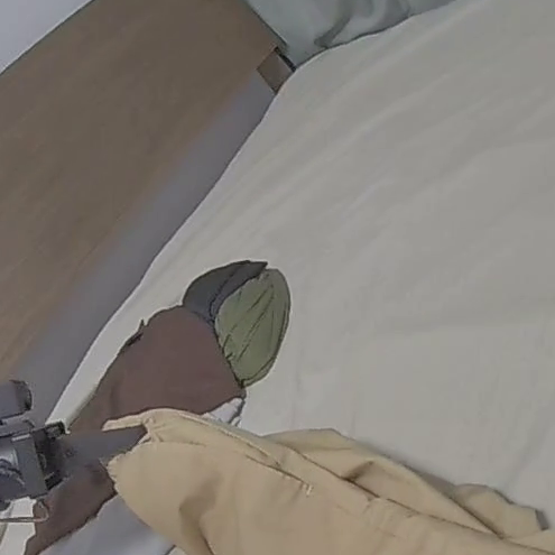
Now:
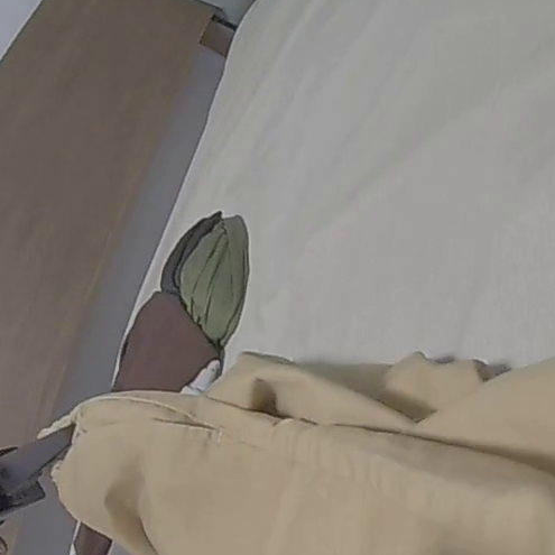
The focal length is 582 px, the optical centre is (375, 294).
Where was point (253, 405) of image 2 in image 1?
[347, 476]
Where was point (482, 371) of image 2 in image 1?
[540, 518]
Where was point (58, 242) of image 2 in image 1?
[72, 207]
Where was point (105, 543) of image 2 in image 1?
[78, 521]
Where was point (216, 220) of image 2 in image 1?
[261, 269]
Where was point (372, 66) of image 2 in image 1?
[458, 215]
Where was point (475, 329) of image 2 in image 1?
[523, 481]
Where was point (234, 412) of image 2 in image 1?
[328, 476]
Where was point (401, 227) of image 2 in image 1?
[469, 374]
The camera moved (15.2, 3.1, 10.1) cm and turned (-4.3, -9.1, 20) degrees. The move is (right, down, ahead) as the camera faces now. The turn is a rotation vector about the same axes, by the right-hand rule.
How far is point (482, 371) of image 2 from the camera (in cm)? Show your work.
In image 1: (540, 518)
Lens distortion: too large to triangulate
Depth ≈ 24.0 cm
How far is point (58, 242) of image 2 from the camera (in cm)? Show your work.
In image 1: (72, 207)
Lens distortion: too large to triangulate
Depth ≈ 105.9 cm
